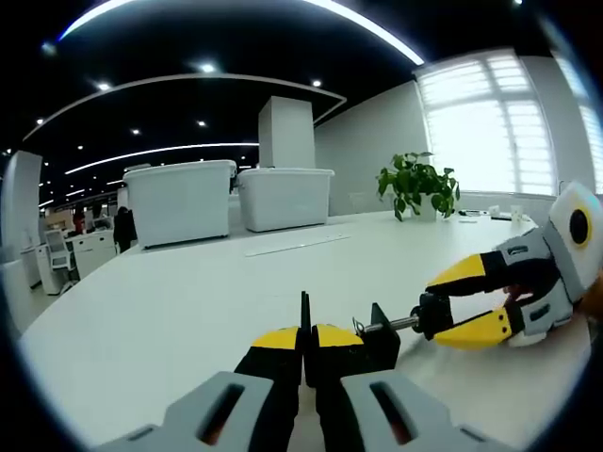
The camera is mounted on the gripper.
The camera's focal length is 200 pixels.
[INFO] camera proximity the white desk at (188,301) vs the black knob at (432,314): black knob
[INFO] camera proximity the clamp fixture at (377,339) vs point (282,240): clamp fixture at (377,339)
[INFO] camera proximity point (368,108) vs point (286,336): point (286,336)
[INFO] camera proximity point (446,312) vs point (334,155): point (446,312)
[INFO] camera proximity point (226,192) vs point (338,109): point (226,192)
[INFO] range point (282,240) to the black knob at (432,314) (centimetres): 50.5
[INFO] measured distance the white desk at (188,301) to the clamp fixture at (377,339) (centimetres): 22.6
